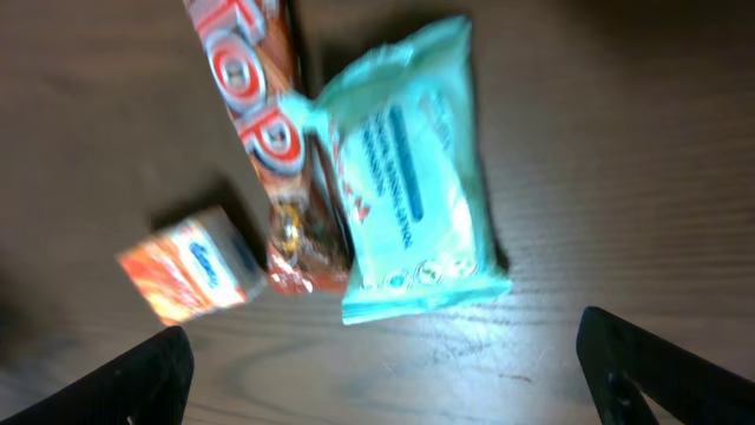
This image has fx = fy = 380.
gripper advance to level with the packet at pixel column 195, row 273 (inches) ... 4.0
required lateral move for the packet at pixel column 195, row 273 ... left
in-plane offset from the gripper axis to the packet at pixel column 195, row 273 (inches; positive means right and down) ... -3.9, 1.8
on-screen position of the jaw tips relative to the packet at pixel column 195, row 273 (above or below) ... below
